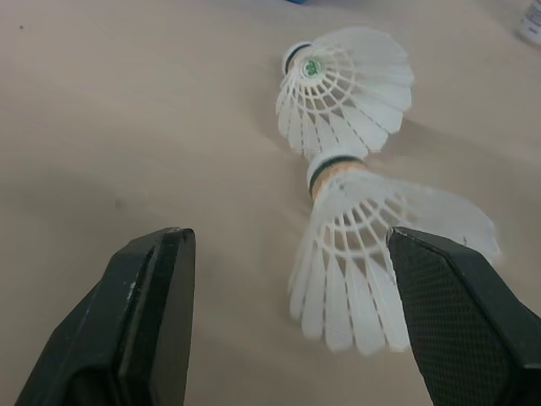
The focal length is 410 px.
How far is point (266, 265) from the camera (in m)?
0.151
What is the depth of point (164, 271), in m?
0.073
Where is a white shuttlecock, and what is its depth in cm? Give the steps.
Pixel: (344, 97)
Edge pixels: (279, 95), (410, 90)
Size in the image = sqrt((410 - 279)^2 + (95 - 90)^2) = 131 px
Physical size: about 6.8 cm
Distance from the camera = focal length * physical size / size in the image = 410 * 6.8 / 131 = 21.3 cm
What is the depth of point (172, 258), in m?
0.077
